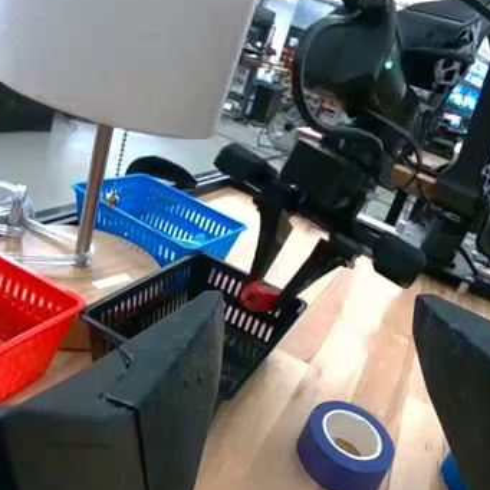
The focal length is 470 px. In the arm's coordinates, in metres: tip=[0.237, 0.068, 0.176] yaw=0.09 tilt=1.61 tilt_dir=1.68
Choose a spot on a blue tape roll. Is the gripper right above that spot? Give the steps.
Blue tape roll: pixel (348, 459)
Where the gripper would land: below the image
Gap right in the image ~ 0.089 m
Gap up in the image ~ 0.148 m
Image right, in the arm's axes = (cos(yaw), sin(yaw)) = (cos(0.09), sin(0.09)) = (0.996, 0.090)
Image up, in the arm's axes = (-sin(yaw), cos(yaw)) = (-0.090, 0.996)
Move = gap right * image right + gap up * image up = 0.089 * (0.996, 0.090) + 0.148 * (-0.090, 0.996) = (0.075, 0.155) m
Goal = tip + move = (0.237, 0.068) + (0.075, 0.155) = (0.312, 0.223) m
Distance to move = sqrt(0.075**2 + 0.155**2) = 0.172 m
Lined up (within 0.02 m)? 0.172 >= 0.02, so no
